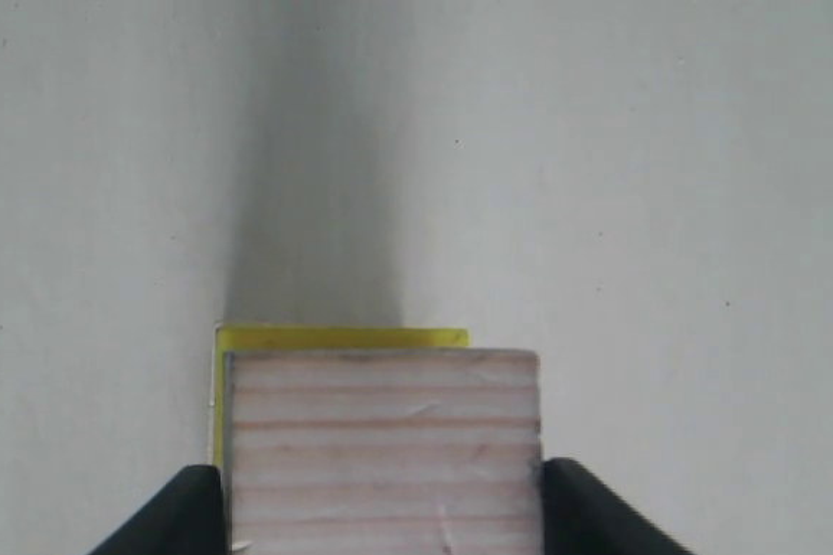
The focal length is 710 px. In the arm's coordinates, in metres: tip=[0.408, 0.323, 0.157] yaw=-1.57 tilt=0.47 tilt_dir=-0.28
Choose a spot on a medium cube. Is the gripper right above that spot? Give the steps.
Medium cube: pixel (385, 498)
Where the gripper would land: (380, 516)
Gap right in the image ≈ -0.001 m
Gap up in the image ≈ 0.005 m
Image right, in the arm's axes = (cos(yaw), sin(yaw)) = (cos(-1.57), sin(-1.57)) = (0.001, -1.000)
Image up, in the arm's axes = (-sin(yaw), cos(yaw)) = (1.000, 0.001)
Move = gap right × image right + gap up × image up = -0.001 × (0.001, -1.000) + 0.005 × (1.000, 0.001) = (0.005, 0.001) m
Target = tip + move = (0.408, 0.323) + (0.005, 0.001) = (0.413, 0.324) m
Length of the move = √(0.005² + 0.001²) = 0.005 m
Lined up (within 0.02 m)? 0.005 < 0.02, so yes
